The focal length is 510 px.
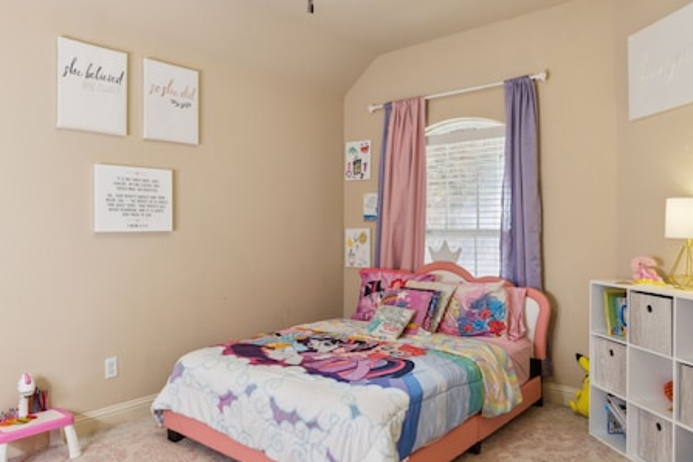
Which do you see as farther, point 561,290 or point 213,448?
point 561,290

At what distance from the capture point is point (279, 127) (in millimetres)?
4179

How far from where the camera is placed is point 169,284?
337 cm

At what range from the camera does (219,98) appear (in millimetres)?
3679

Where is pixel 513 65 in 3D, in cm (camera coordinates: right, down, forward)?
(123, -123, 390)

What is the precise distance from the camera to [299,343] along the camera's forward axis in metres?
3.12

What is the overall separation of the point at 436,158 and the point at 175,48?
2212 millimetres

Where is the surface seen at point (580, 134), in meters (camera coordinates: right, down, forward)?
(1.59, -0.67, 3.65)

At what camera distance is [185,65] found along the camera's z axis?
135 inches

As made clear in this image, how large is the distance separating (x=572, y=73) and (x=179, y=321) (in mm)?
3226

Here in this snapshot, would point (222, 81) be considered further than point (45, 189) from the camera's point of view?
Yes

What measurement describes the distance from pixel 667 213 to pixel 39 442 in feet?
11.8

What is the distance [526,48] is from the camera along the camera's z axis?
3845 millimetres

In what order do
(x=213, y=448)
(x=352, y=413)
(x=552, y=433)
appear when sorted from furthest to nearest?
(x=552, y=433) → (x=213, y=448) → (x=352, y=413)

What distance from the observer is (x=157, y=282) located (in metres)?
3.29

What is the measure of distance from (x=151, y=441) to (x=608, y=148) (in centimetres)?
344

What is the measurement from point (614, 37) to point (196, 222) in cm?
306

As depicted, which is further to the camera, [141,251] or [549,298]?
[549,298]

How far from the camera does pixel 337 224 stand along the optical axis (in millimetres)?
4769

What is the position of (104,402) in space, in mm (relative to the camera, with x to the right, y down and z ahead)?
(-1502, 1062, 3025)

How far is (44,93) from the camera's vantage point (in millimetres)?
2722

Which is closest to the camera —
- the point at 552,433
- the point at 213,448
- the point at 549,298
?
the point at 213,448

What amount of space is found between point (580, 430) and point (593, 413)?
6.3 inches
